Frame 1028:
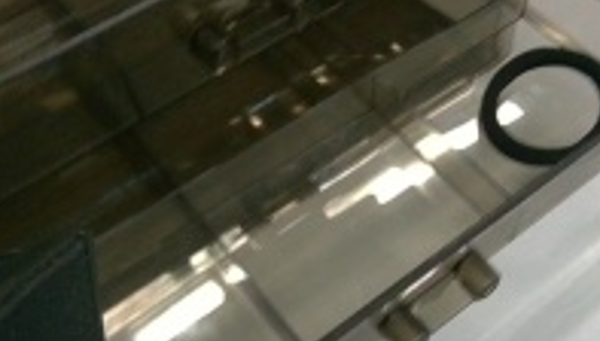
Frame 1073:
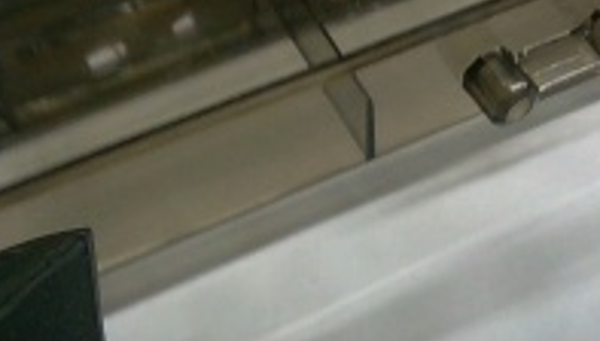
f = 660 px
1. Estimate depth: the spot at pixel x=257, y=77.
0.191 meters
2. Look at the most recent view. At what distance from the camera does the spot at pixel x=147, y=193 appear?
0.113 meters
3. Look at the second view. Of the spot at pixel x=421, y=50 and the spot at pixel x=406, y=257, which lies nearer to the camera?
The spot at pixel x=421, y=50
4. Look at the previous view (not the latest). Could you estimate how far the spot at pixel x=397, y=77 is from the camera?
0.243 meters
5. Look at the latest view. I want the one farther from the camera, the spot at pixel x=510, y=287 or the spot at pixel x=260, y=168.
The spot at pixel x=510, y=287
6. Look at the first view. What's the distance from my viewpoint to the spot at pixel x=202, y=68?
0.186 meters
